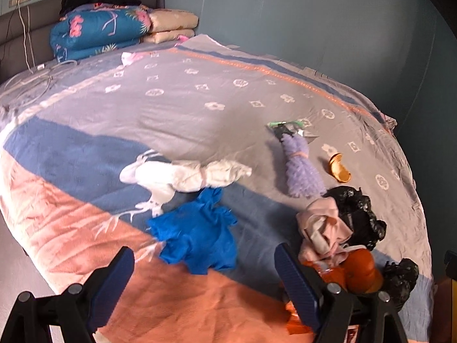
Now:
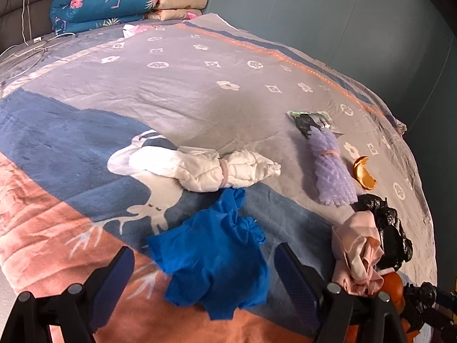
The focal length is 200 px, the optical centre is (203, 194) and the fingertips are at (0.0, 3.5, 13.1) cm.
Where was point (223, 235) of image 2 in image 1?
[201, 218]
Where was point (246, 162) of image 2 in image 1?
[222, 168]
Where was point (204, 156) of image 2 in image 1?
[189, 166]
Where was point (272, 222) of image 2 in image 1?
[243, 211]
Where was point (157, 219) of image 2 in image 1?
[156, 210]
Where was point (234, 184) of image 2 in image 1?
[212, 185]
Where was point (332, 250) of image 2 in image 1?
[299, 231]
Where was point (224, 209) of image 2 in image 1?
[203, 201]
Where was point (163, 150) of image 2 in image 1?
[160, 163]
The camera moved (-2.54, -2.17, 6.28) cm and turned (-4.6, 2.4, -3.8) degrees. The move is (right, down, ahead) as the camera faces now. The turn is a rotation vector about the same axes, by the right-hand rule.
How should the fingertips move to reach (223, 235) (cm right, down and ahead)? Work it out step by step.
Same point in image 1: (201, 218)
Lens distortion: small
Without the rotation = (201, 218) rotated by (4.6, -2.4, 3.8) degrees = (192, 201)
Disparity in y = 201 - 235 = -34 px
Pixels from centre = 201 - 194 = 7 px
Depth = (focal length * move down - pixels from centre * move ahead) / disparity = (200 * (-2.17) - 7 * 6.28) / (-34) = (-434 - 43.96) / (-34) = -477.96 / (-34) = 14.1 cm
Right of the camera = (x - centre x) * depth / focal length = (223 - 203) * 14.1 / 200 = 1.4 cm
Down from the camera = (y - centre y) * depth / focal length = (235 - 194) * 14.1 / 200 = 2.9 cm
From the fingertips = (right, down, depth) - fingertips = (1.4, 2.9, 14.1) - (0.0, 3.5, 13.1) = (1.4, -0.6, 1.0) cm
Between the fingers? maybe
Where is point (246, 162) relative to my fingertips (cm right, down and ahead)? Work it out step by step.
Same point in image 1: (222, 168)
Lens distortion: small
Without the rotation = (222, 168) rotated by (4.6, -2.4, 3.8) degrees = (216, 153)
Disparity in x = 216 - 246 = -30 px
Pixels from centre = 216 - 203 = 13 px
Depth = (focal length * move right - pixels from centre * move ahead) / disparity = (200 * (-2.54) - 13 * 6.28) / (-30) = (-508 - 81.64) / (-30) = -589.64 / (-30) = 19.7 cm
Right of the camera = (x - centre x) * depth / focal length = (246 - 203) * 19.7 / 200 = 4.2 cm
Down from the camera = (y - centre y) * depth / focal length = (162 - 194) * 19.7 / 200 = -3.2 cm
From the fingertips = (right, down, depth) - fingertips = (4.2, -3.2, 19.7) - (0.0, 3.5, 13.1) = (4.2, -6.7, 6.6) cm
Between the fingers? no
